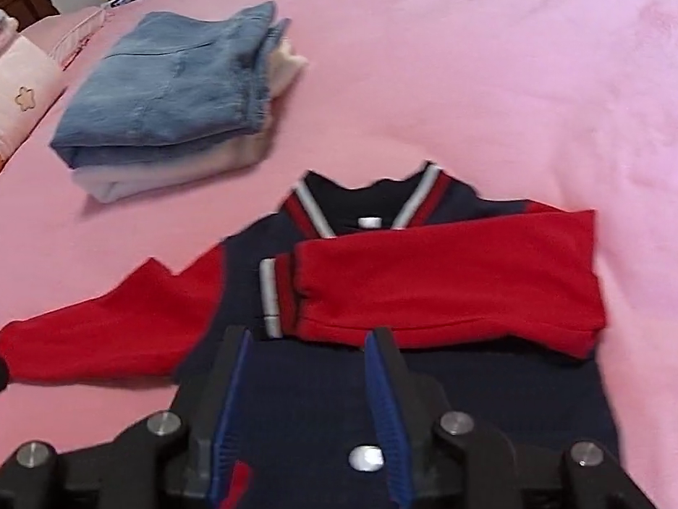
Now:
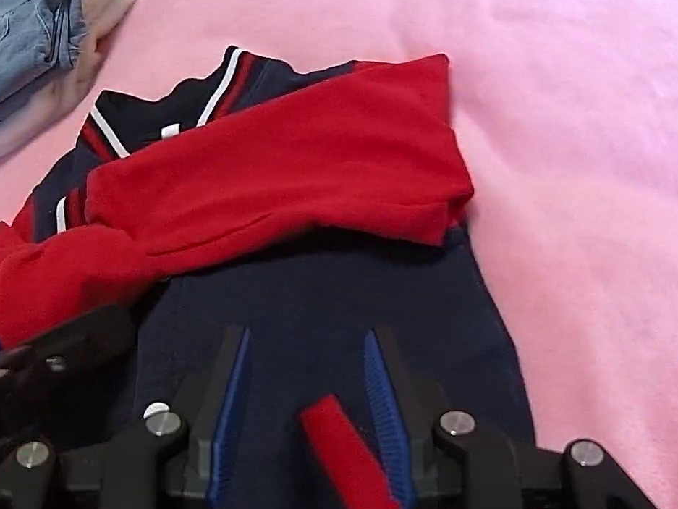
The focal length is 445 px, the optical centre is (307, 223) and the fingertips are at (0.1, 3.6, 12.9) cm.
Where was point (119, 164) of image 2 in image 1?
[326, 244]
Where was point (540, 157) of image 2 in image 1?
[647, 301]
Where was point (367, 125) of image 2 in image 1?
[539, 260]
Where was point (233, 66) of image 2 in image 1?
[430, 181]
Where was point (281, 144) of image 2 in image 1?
[470, 261]
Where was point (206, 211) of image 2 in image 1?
[404, 303]
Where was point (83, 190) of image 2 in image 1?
[291, 258]
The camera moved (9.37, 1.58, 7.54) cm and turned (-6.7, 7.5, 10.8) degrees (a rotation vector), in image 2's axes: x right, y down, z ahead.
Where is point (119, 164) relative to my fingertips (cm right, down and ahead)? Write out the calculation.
Match in image 1: (326, 244)
Lens distortion: too large to triangulate
Depth ≈ 27.6 cm
Right of the camera ≈ -12.6 cm
Down from the camera ≈ -3.9 cm
Offset = (right, down, depth) - fingertips = (-12.6, -3.9, 27.6) - (0.1, 3.6, 12.9) = (-12.7, -7.5, 14.7) cm
Would the fingertips close on that exact spot? no
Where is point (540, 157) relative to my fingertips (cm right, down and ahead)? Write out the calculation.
Match in image 1: (647, 301)
Lens distortion: too large to triangulate
Depth ≈ 19.6 cm
Right of the camera ≈ 11.5 cm
Down from the camera ≈ -3.3 cm
Offset = (right, down, depth) - fingertips = (11.5, -3.3, 19.6) - (0.1, 3.6, 12.9) = (11.4, -6.9, 6.7) cm
Would the fingertips close on that exact spot? no
